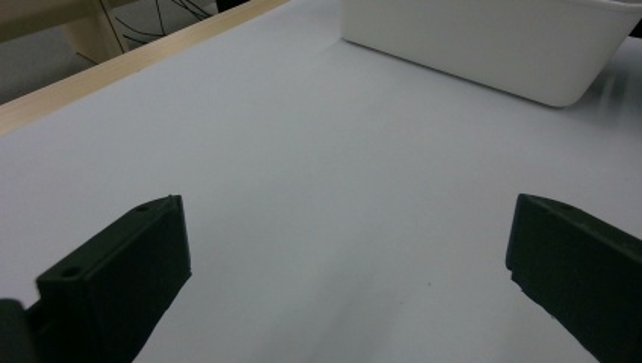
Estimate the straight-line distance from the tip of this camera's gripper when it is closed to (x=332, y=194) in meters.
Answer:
0.128

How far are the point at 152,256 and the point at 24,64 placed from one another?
7.086 feet

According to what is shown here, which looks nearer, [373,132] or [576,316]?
[576,316]

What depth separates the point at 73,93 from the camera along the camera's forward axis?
35.0 cm

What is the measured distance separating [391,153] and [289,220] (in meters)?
0.105

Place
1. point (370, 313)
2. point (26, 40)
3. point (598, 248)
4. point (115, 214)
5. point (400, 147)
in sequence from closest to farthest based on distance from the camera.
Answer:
point (598, 248)
point (370, 313)
point (115, 214)
point (400, 147)
point (26, 40)

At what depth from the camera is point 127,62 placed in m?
0.402

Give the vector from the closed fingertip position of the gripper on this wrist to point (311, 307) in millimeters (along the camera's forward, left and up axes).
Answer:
(70, 15, -63)

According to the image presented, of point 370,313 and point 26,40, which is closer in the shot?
point 370,313

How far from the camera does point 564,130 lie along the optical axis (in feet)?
0.960

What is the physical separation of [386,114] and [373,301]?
18.2 cm

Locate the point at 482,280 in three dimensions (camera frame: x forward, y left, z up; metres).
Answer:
(0.197, -0.097, -0.060)

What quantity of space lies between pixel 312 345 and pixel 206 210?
0.114 m

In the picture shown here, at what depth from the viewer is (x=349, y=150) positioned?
0.274m

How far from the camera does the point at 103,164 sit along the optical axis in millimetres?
255

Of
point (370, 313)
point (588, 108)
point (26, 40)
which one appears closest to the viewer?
point (370, 313)

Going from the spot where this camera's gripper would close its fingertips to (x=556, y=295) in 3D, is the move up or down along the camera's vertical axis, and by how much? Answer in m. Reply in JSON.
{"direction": "down", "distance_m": 0.019}

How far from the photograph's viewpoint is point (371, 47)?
0.400 meters

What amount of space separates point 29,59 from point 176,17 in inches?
29.16

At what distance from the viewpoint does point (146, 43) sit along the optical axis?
172.9cm

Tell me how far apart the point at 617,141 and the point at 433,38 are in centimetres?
18.6

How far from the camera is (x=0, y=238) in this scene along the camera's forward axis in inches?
8.14

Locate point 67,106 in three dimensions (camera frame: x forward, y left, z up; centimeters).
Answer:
(30.3, 23.6, 7.0)

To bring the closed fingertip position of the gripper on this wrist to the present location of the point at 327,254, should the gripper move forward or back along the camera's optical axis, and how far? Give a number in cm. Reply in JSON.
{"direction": "forward", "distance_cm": 9.3}

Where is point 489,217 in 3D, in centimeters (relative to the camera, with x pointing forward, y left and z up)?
(23.0, -11.8, -2.5)

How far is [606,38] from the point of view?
0.251 m

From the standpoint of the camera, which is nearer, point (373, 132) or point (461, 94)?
point (373, 132)
